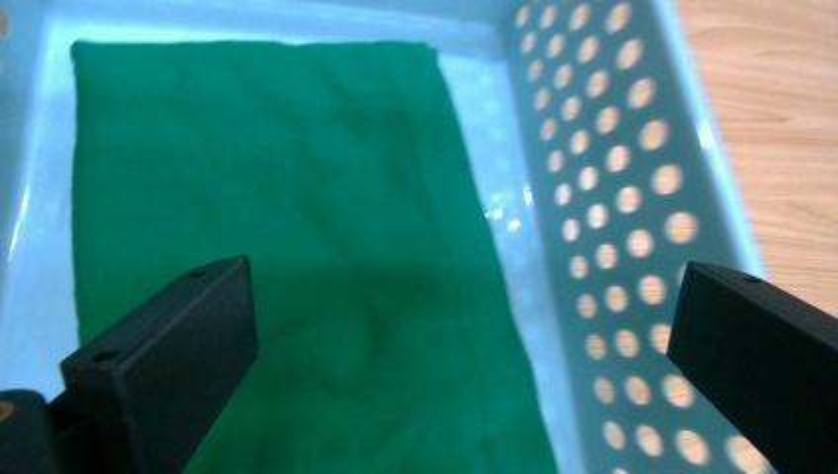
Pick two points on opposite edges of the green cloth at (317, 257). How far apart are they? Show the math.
Physical size ≈ 12.5 cm
Edge pixels: (76, 260), (495, 256)
Size in pixels = √((495 - 76)² + (260 - 256)²) = 419 px
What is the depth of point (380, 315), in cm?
13.7
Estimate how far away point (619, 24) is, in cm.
14.4
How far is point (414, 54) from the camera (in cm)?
16.9
